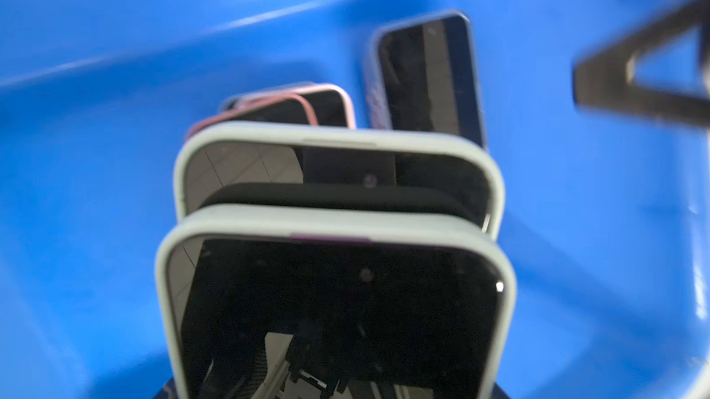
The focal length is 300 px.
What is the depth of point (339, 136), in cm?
7.6
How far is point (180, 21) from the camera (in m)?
0.185
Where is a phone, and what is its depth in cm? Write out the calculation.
Location: (421, 72)
Edge pixels: (367, 92), (476, 77)
Size in the image = √((476 − 367)² + (92 − 77)²) = 110 px
True size ≈ 7.7 cm
Distance from the camera = focal length × true size ÷ size in the image = 300 × 7.7 ÷ 110 = 21.0 cm
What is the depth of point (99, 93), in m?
0.179
